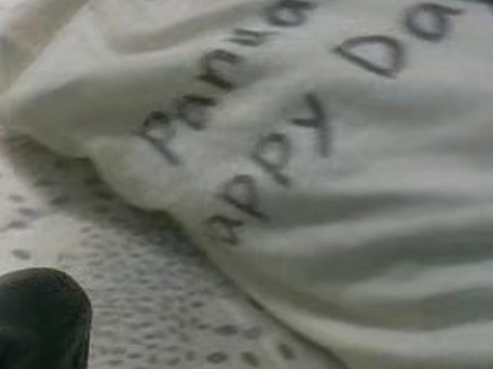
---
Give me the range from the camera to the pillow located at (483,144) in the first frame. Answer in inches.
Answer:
approximately 9.1 inches
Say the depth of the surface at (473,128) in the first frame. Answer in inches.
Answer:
approximately 9.2 inches
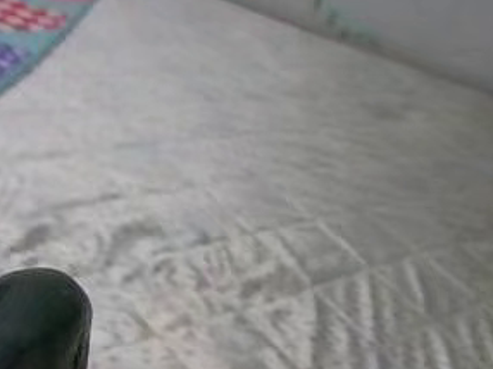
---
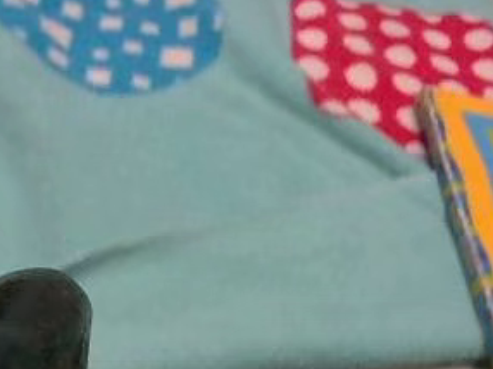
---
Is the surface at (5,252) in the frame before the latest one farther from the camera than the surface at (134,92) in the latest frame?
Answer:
yes
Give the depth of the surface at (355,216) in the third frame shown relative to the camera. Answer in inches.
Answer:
approximately 12.3 inches
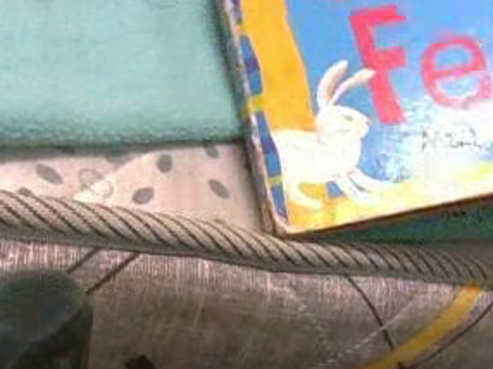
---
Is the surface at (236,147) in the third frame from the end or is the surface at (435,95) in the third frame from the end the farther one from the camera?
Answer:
the surface at (435,95) in the third frame from the end
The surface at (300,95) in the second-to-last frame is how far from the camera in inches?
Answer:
approximately 14.6 inches
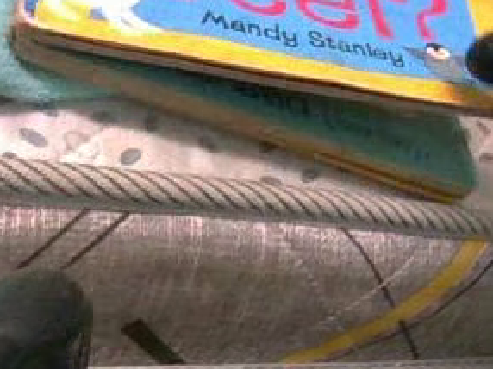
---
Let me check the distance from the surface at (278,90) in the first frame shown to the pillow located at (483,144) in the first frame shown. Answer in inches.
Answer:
approximately 2.9 inches
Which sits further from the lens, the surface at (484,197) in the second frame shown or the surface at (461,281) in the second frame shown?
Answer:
the surface at (484,197) in the second frame shown
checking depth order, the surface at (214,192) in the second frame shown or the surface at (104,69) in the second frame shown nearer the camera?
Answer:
the surface at (214,192) in the second frame shown
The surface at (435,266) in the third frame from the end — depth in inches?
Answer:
approximately 11.7 inches
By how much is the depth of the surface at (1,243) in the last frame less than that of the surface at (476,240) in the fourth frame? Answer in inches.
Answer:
3.5 inches
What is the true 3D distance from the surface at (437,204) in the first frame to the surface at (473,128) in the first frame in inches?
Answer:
approximately 1.1 inches
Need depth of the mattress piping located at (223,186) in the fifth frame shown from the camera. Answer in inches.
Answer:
approximately 8.4 inches
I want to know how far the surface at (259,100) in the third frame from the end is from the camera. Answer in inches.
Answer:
approximately 14.3 inches
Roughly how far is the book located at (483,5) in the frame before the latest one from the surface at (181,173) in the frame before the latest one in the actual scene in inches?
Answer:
approximately 4.6 inches
